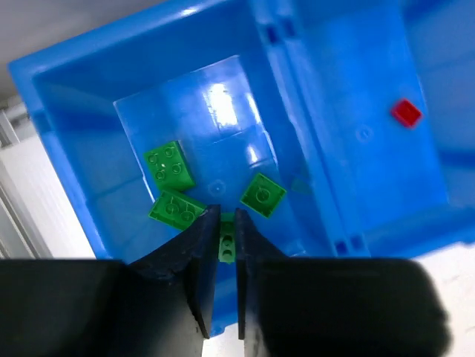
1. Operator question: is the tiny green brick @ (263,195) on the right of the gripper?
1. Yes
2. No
1
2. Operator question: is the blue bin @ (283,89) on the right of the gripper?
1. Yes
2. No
1
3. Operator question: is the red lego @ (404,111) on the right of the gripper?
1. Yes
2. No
1
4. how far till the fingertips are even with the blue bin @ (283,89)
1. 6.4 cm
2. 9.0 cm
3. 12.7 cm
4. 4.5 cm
1
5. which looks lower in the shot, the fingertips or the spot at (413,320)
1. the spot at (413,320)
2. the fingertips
1
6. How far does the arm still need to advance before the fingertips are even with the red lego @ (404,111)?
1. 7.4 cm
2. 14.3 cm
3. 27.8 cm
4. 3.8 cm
2
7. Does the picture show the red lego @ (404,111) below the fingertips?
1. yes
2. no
2
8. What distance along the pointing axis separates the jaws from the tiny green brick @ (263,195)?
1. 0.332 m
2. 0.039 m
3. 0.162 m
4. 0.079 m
4
